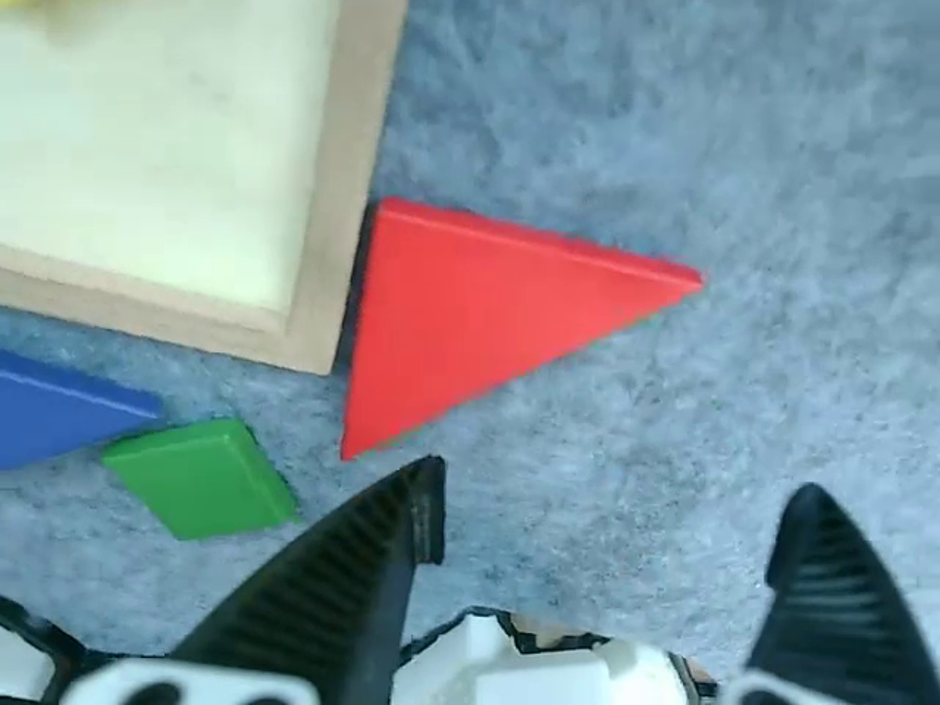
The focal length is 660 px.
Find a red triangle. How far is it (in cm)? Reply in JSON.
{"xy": [470, 309], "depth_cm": 13.9}
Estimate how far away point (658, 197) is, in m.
0.135
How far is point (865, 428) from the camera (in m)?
0.173
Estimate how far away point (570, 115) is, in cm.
12.5
